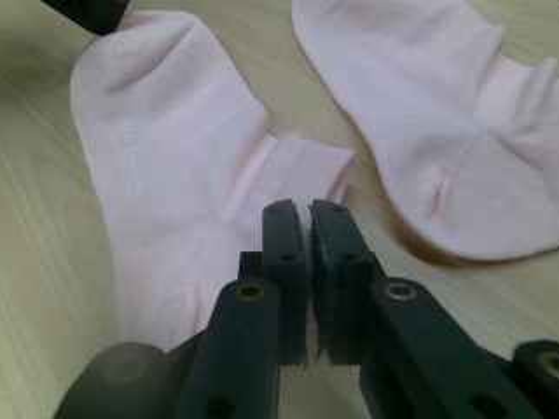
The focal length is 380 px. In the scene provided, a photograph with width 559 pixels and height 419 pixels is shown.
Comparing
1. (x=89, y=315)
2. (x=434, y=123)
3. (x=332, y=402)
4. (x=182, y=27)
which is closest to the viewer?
(x=332, y=402)

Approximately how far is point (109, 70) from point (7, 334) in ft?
0.40

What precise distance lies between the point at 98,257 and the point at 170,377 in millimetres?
105

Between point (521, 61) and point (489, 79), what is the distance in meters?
0.02

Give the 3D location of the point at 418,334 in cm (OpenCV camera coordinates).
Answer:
(2.1, 1.9, 5.9)

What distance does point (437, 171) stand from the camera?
14.4 cm

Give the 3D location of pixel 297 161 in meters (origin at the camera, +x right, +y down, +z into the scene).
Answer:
(0.006, -0.016, 0.129)

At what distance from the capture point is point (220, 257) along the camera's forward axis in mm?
119

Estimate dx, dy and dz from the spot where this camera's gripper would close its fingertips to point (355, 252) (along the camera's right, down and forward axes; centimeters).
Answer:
(1.0, 0.2, -3.4)

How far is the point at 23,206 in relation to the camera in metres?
0.17

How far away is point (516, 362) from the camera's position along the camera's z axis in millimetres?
56

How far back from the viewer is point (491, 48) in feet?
0.57

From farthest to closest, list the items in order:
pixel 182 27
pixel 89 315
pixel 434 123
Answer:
pixel 182 27 > pixel 434 123 > pixel 89 315

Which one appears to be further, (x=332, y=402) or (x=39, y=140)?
(x=39, y=140)

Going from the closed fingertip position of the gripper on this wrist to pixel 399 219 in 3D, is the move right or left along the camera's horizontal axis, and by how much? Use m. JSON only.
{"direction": "right", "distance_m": 0.037}

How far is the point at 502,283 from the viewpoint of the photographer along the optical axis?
0.12 metres

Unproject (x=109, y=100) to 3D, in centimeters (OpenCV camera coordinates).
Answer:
(-8.3, -5.3, 18.3)

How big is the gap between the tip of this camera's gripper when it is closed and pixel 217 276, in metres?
0.03

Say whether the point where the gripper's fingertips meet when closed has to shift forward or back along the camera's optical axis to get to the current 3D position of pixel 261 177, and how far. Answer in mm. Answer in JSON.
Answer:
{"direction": "forward", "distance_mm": 23}

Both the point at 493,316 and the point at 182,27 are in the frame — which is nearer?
the point at 493,316

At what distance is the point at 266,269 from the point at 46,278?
0.376 feet

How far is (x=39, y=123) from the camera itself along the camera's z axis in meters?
0.20

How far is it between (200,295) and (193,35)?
13.7 centimetres

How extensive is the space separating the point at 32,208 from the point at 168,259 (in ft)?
0.28

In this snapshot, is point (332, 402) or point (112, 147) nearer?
point (332, 402)

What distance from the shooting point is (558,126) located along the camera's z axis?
0.480 feet

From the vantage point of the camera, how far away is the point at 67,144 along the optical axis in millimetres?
185
